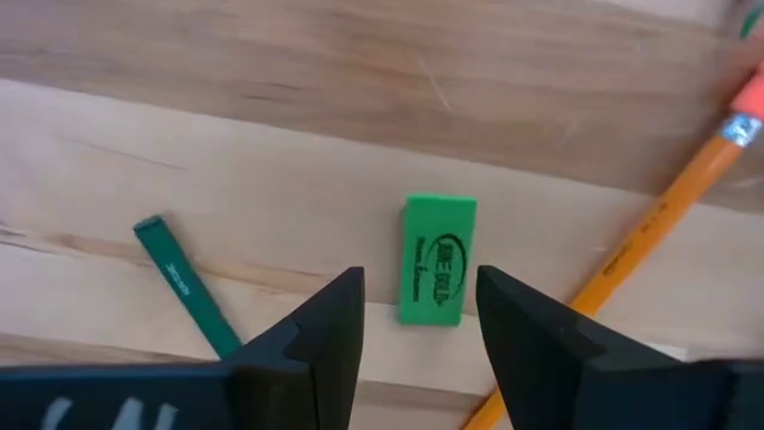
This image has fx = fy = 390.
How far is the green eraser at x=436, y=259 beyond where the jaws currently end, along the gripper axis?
That'd be 0.8 cm.

